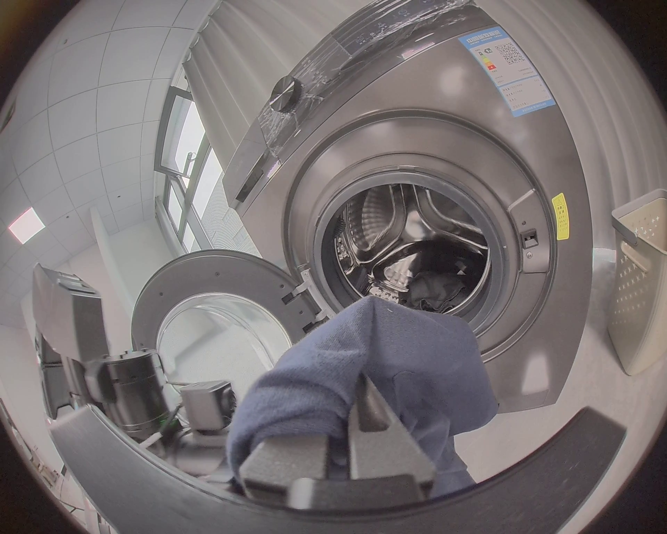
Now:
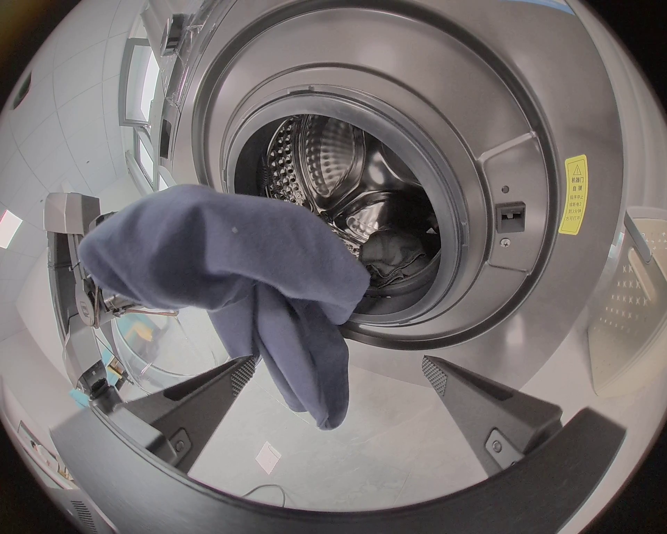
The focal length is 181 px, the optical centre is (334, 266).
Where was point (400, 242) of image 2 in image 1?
[442, 281]
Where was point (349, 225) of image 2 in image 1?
[386, 275]
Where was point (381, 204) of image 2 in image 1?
[415, 255]
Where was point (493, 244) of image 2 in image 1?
[522, 258]
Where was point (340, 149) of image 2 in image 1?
[381, 210]
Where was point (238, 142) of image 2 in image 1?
[343, 197]
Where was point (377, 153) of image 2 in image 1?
[414, 213]
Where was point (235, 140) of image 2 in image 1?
[339, 195]
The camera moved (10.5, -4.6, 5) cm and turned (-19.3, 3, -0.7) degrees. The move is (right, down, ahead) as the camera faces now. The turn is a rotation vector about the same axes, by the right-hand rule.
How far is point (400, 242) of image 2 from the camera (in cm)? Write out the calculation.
Same point in image 1: (442, 281)
Lens distortion: too large to triangulate
Estimated depth ≈ 34.1 cm
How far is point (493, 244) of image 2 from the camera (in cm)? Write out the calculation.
Same point in image 1: (522, 258)
Lens distortion: too large to triangulate
Estimated depth ≈ 11.2 cm
